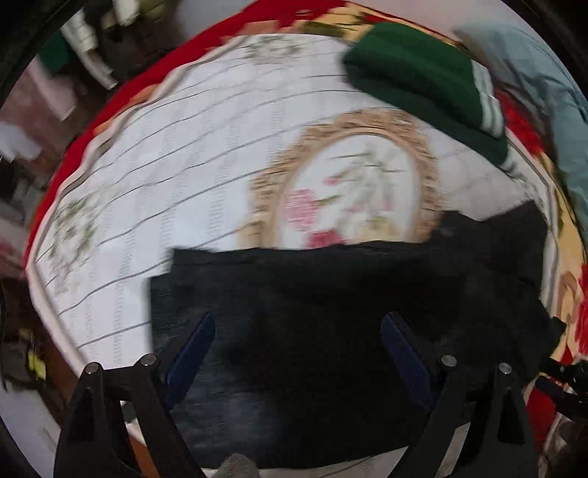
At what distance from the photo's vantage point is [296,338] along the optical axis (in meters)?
0.178

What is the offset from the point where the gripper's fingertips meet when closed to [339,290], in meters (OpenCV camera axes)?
(0.036, 0.002, 0.060)

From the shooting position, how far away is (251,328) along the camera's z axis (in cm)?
17.9

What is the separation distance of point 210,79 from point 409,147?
35.3cm

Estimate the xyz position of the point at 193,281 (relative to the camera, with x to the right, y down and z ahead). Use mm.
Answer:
(-90, 30, 182)

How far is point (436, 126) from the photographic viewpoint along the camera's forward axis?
0.274 metres

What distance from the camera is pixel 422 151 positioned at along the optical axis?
0.261m

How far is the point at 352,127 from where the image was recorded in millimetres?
269

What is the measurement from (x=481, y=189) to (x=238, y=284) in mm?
351

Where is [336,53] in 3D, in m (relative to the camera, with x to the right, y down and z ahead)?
(0.080, -0.392, 0.330)

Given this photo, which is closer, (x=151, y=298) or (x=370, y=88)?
(x=151, y=298)

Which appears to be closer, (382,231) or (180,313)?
(180,313)

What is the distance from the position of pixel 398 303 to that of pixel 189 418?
0.224 m

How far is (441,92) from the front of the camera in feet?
0.760

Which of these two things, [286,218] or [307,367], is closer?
[307,367]

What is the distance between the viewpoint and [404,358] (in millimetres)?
80

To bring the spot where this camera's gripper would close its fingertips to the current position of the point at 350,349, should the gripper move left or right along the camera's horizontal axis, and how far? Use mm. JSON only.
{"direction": "right", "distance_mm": 45}

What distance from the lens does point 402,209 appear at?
236 mm

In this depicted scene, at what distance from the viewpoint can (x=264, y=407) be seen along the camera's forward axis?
0.158 metres

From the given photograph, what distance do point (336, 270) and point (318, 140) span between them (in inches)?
6.59

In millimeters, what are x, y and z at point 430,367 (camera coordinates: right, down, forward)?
(48, 44, 64)

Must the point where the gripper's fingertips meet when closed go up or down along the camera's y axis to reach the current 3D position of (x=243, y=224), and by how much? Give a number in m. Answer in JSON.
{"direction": "up", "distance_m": 0.059}

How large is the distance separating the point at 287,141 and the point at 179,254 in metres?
0.183

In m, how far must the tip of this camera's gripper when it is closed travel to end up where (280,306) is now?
0.059

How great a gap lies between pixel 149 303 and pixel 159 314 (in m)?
0.021
